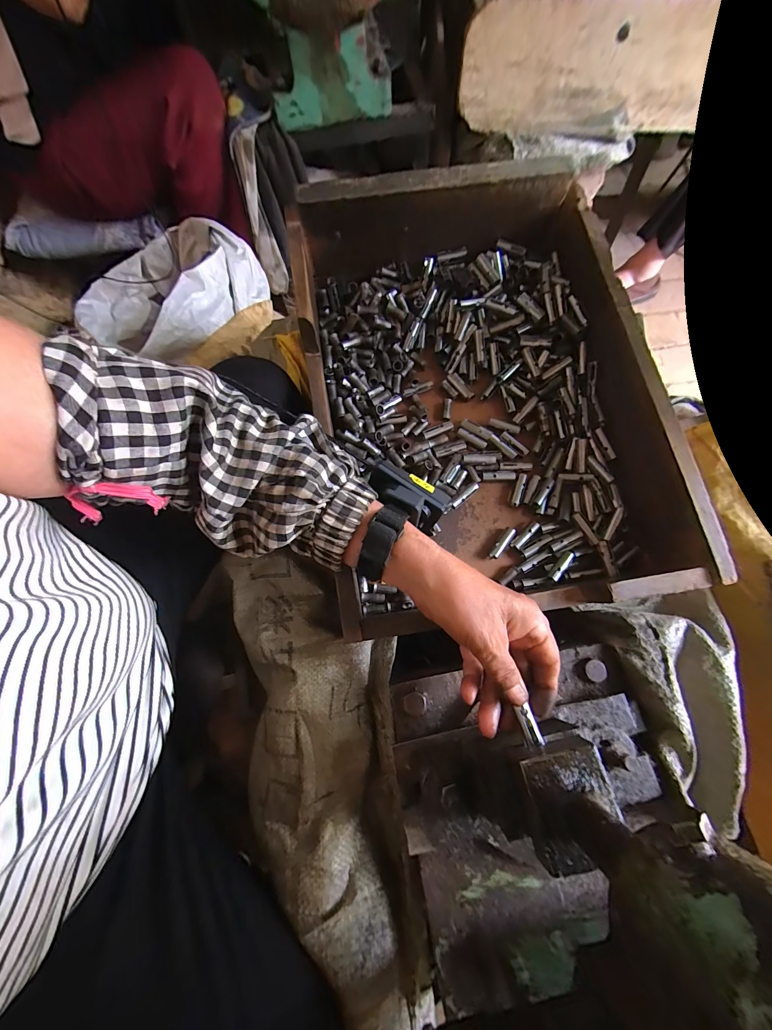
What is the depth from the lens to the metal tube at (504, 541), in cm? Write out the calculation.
Edge pixels: (513, 527), (491, 559)
Physical span across the line of sight: about 4.2 cm
Apparent span = sqrt((513 - 491)^2 + (559 - 527)^2) = 39 px
Focal length: about 340 px
Distance from the camera = focal length * physical span / apparent span = 340 * 4.2 / 39 = 36.6 cm
